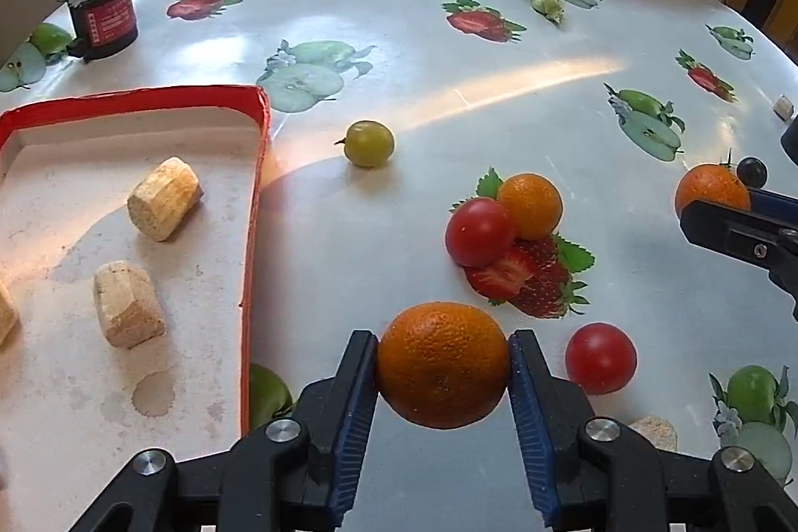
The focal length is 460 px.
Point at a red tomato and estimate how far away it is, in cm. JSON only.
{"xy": [479, 232], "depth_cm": 21.0}
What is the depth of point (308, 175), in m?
0.245
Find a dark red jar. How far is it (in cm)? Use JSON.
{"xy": [102, 17], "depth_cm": 26.5}
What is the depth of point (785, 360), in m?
0.220
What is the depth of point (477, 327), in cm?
11.2
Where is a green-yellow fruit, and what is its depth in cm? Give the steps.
Location: (370, 143)
Edges: (349, 126), (387, 163)
Span in pixels = sqrt((387 - 349)**2 + (163 - 126)**2) = 53 px
True span ~ 2.9 cm
Distance = focal length * true span / span in pixels = 460 * 2.9 / 53 = 25.2 cm
